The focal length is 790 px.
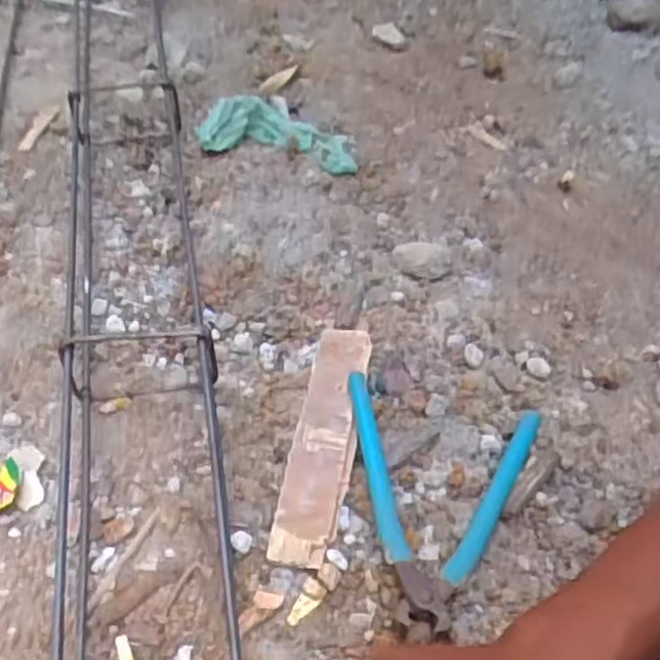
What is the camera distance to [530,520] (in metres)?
0.586

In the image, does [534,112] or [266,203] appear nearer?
[266,203]

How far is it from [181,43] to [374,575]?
2.816ft

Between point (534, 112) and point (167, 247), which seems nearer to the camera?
point (167, 247)

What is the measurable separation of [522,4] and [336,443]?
83.1 cm

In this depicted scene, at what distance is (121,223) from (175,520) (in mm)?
383

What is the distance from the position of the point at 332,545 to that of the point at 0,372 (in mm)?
324

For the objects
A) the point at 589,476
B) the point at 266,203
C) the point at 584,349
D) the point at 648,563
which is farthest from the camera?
the point at 266,203

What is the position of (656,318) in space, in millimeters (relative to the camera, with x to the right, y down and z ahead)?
(314, -10, 776)

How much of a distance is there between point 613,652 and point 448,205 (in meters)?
0.581

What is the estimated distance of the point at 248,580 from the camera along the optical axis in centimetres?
53.3

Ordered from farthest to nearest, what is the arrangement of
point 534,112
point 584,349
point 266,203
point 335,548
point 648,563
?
point 534,112 → point 266,203 → point 584,349 → point 335,548 → point 648,563

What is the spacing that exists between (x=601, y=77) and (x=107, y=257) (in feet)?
2.280

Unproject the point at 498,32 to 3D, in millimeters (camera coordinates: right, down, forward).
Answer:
(235, -415, 1153)

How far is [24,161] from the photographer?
0.916 m

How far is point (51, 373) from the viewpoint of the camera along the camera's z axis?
25.86 inches

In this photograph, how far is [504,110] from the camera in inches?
39.84

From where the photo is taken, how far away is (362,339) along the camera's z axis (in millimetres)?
691

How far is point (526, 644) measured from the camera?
370mm

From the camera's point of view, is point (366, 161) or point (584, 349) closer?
point (584, 349)

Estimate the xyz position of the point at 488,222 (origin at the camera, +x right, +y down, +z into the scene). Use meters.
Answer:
(0.167, -0.112, 0.854)

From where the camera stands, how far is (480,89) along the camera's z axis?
1.038m

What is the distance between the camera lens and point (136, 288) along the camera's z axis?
0.747 m
